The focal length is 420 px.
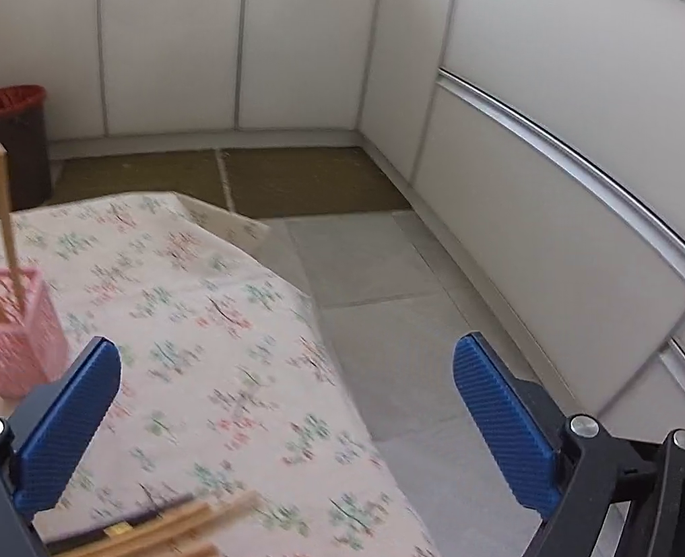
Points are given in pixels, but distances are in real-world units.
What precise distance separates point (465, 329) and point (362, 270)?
262 mm

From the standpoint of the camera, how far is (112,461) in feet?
0.90

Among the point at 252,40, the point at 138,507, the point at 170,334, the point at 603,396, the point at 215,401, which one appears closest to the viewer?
the point at 138,507

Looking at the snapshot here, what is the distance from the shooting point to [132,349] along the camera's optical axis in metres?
0.36

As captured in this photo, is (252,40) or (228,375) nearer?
(228,375)

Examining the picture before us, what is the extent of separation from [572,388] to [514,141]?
1.479ft

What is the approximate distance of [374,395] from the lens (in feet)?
2.26

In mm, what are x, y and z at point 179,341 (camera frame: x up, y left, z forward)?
(-65, 156, 381)

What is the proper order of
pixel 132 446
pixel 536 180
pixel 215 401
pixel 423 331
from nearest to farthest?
pixel 132 446 → pixel 215 401 → pixel 536 180 → pixel 423 331

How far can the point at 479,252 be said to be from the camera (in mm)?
851

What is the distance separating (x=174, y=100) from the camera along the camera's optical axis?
1045 millimetres

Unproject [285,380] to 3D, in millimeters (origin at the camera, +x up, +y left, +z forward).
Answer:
(-95, 51, 373)

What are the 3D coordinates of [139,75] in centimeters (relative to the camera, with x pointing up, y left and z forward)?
(55.8, 55.6, 95.1)

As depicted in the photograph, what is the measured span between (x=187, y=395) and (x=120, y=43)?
3.304 feet

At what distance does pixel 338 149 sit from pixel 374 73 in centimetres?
30.0

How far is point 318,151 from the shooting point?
1317mm

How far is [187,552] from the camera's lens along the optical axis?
23.6cm

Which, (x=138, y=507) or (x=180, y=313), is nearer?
(x=138, y=507)

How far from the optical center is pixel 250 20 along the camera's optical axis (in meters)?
0.96

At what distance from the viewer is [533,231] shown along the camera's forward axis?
2.255 ft

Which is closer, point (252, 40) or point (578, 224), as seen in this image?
point (578, 224)

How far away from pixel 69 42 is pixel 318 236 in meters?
0.87

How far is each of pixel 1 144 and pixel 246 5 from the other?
29.13 inches
